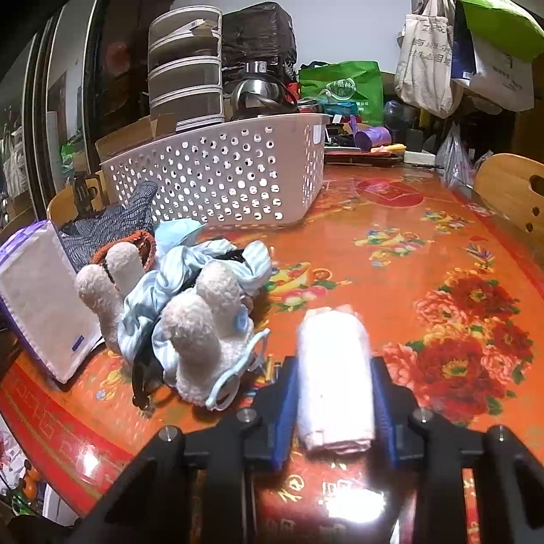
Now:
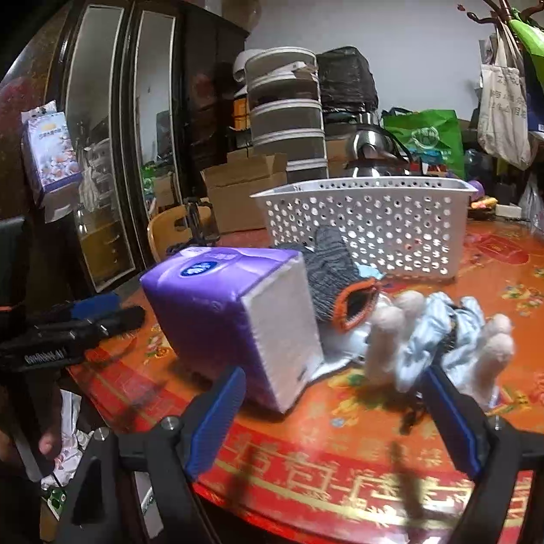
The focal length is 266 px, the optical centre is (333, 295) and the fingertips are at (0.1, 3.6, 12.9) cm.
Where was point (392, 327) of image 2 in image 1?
[86, 290]
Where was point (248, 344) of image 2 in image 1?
[8, 316]
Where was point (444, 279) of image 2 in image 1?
[287, 225]
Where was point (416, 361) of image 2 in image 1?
[137, 329]
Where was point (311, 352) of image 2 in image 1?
[84, 320]
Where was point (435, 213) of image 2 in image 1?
[256, 148]
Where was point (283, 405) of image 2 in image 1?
[61, 374]
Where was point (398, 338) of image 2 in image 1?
[109, 303]
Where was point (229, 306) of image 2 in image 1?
out of view
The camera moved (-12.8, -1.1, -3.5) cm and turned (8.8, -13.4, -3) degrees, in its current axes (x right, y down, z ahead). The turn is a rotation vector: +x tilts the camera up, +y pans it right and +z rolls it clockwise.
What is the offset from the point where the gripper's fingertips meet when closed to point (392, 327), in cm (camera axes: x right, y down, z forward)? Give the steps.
Match in image 1: (86, 290)
Lens distortion: too large to triangulate
Estimated depth: about 14.6 cm
Right of the camera = (x - centre x) * depth / focal length = (392 - 333) * 14.6 / 266 = 3.2 cm
Down from the camera = (y - centre y) * depth / focal length = (327 - 295) * 14.6 / 266 = 1.8 cm
Offset = (right, down, depth) - fingertips = (3.2, 1.8, 14.6) - (0.1, 3.6, 12.9) = (3.1, -1.8, 1.7) cm
Between the fingers? no
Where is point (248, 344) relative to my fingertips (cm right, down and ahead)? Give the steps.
Match in image 1: (8, 316)
Lens distortion: too large to triangulate
Estimated depth: about 13.5 cm
Right of the camera: about -4.5 cm
Down from the camera: about 2.6 cm
Offset = (right, down, depth) - fingertips = (-4.5, 2.6, 13.5) - (0.1, 3.6, 12.9) = (-4.6, -1.0, 0.6) cm
Between the fingers? maybe
